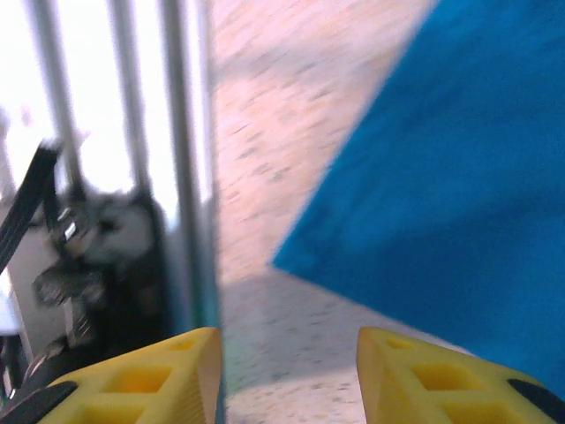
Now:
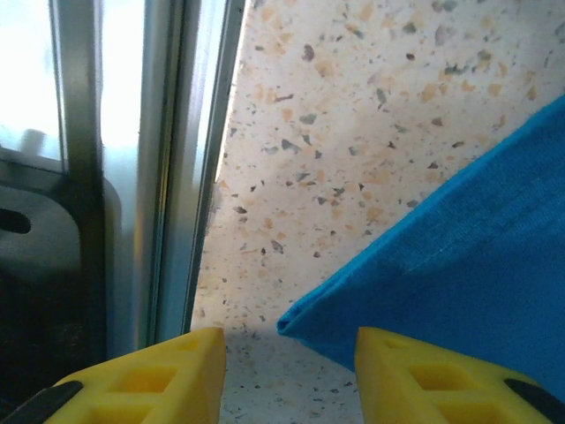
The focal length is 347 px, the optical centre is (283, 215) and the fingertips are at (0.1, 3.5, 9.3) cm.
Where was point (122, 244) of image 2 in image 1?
[170, 238]
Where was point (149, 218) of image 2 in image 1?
[184, 222]
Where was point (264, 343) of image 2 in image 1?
[272, 282]
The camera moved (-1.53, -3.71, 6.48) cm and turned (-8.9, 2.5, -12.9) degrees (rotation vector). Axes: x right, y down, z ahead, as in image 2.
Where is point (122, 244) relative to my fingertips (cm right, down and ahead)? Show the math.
In image 1: (170, 238)
Lens distortion: small
Corrected for the turn = (170, 238) rotated by (8.9, -2.5, 12.9) degrees = (156, 156)
Shift in y = 156 - 244 = -88 px
Pixels from centre = 156 - 215 = -59 px
Depth = (focal length * move down - pixels from centre * move ahead) / shift = (347 * (-3.71) - (-59) * 6.48) / (-88) = (-1287.37 - (-382.32)) / (-88) = -905.05 / (-88) = 10.3 cm
Right of the camera = (x - centre x) * depth / focal length = (122 - 283) * 10.3 / 347 = -4.8 cm
Down from the camera = (y - centre y) * depth / focal length = (244 - 215) * 10.3 / 347 = 0.9 cm
Offset = (right, down, depth) - fingertips = (-4.8, 0.9, 10.3) - (0.1, 3.5, 9.3) = (-4.9, -2.6, 1.0) cm
Between the fingers? no
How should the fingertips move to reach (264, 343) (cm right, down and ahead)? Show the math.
In image 1: (272, 282)
Lens distortion: small
Corrected for the turn = (272, 282) rotated by (8.9, -2.5, 12.9) degrees = (249, 222)
Shift in y = 222 - 343 = -121 px
Pixels from centre = 222 - 215 = 7 px
Depth = (focal length * move down - pixels from centre * move ahead) / shift = (347 * (-3.71) - 7 * 6.48) / (-121) = (-1287.37 - 45.36) / (-121) = -1332.73 / (-121) = 11.0 cm
Right of the camera = (x - centre x) * depth / focal length = (264 - 283) * 11.0 / 347 = -0.6 cm
Down from the camera = (y - centre y) * depth / focal length = (343 - 215) * 11.0 / 347 = 4.1 cm
Offset = (right, down, depth) - fingertips = (-0.6, 4.1, 11.0) - (0.1, 3.5, 9.3) = (-0.7, 0.6, 1.7) cm
Between the fingers? maybe
